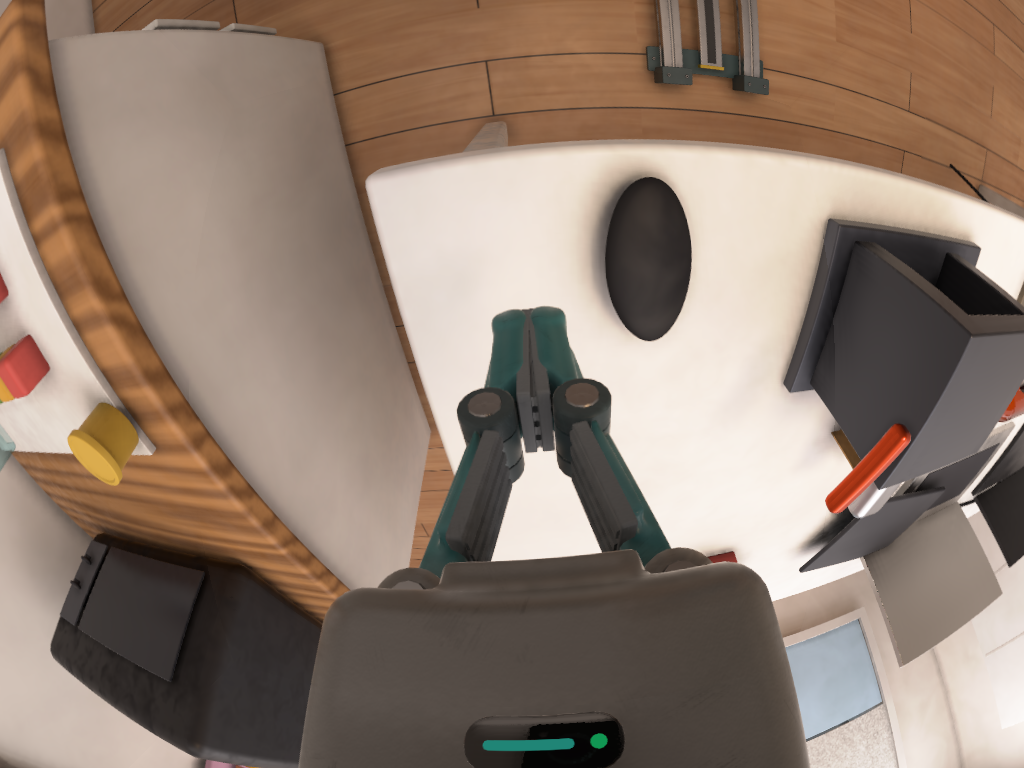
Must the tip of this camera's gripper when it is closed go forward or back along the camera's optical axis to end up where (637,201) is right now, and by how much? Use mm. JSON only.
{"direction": "forward", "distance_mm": 60}

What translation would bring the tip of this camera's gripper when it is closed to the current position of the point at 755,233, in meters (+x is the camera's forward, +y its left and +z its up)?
(0.086, -0.151, 0.089)

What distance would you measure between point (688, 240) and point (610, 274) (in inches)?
2.10

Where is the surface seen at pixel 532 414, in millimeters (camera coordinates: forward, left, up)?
(110, -6, -8)

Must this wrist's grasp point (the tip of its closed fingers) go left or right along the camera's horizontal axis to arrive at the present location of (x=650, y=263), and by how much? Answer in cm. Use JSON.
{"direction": "right", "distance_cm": 7.0}

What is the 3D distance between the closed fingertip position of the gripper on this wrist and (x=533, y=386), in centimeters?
2.7

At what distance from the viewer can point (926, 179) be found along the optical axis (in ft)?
2.368

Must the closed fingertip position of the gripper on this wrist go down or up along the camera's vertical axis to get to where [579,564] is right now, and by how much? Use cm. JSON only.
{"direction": "down", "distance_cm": 3.6}

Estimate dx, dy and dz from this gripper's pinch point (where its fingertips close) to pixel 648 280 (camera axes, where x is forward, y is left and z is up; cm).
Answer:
(8.4, -7.1, 5.1)

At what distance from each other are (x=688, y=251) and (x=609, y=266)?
5.2 cm

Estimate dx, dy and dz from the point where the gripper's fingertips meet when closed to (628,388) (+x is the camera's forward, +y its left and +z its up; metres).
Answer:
(0.170, -0.082, -0.011)

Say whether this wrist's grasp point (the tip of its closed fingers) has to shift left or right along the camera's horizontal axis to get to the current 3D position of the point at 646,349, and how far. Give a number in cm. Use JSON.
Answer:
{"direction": "right", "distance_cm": 8.9}

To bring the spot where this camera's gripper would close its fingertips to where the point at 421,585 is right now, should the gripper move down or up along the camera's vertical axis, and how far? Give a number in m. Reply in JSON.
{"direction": "down", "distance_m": 0.044}

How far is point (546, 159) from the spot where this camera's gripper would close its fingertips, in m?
0.131

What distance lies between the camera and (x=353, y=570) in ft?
2.312

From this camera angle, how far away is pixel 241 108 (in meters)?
0.419

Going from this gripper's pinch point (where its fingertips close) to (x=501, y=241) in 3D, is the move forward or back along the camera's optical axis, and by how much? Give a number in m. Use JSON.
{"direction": "forward", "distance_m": 0.096}

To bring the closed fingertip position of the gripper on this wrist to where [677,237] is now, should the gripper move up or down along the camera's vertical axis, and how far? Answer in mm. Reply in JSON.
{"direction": "up", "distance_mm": 74}

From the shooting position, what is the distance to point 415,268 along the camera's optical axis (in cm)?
24.2

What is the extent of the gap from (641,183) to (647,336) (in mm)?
98
